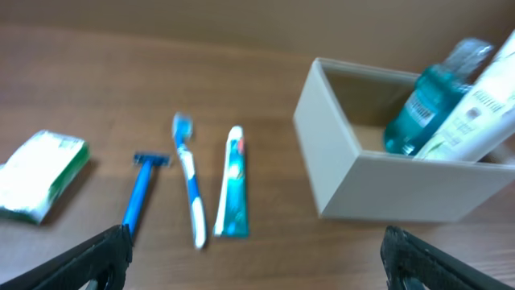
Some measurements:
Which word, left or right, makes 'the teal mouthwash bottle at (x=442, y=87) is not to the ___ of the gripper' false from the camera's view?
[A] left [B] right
B
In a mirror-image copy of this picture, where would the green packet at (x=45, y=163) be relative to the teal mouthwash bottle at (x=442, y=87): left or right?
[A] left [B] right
B
